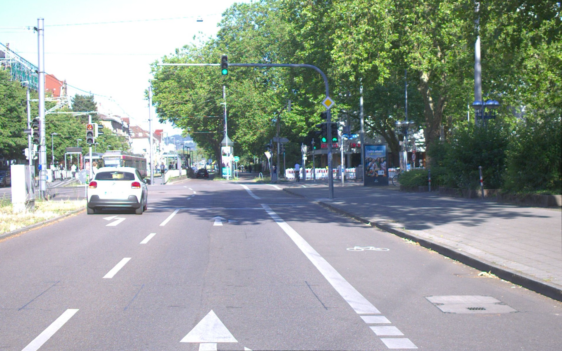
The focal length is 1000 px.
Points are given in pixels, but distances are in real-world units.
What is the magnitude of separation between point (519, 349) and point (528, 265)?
6416 mm

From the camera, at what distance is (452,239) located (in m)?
20.2

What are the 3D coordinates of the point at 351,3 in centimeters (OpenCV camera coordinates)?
(393, -900, 5396)

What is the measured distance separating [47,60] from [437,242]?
2559cm

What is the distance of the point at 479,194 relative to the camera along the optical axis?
35.2m

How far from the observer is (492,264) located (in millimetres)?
15472

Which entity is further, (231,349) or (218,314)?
(218,314)

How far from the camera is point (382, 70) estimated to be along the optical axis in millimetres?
60051

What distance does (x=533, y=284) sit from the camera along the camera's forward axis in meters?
13.0

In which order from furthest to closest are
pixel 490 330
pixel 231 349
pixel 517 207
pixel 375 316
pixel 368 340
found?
pixel 517 207
pixel 375 316
pixel 490 330
pixel 368 340
pixel 231 349

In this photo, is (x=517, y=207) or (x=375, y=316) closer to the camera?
(x=375, y=316)

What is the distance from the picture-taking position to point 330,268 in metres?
16.0

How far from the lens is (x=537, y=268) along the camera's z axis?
573 inches

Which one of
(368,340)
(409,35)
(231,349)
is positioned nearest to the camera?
(231,349)

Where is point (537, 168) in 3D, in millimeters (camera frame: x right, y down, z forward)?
(7520, -112, 29217)

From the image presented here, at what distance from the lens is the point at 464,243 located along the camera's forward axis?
19.2 m

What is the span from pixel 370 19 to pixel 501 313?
45.5m

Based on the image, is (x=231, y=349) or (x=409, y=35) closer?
(x=231, y=349)

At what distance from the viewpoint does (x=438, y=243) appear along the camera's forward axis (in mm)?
19540

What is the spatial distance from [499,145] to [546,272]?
72.2ft

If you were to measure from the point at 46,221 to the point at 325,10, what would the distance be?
3223 centimetres

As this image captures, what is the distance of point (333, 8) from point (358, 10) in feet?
39.2

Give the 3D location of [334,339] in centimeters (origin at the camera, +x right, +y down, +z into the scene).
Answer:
(51, 155, 929)
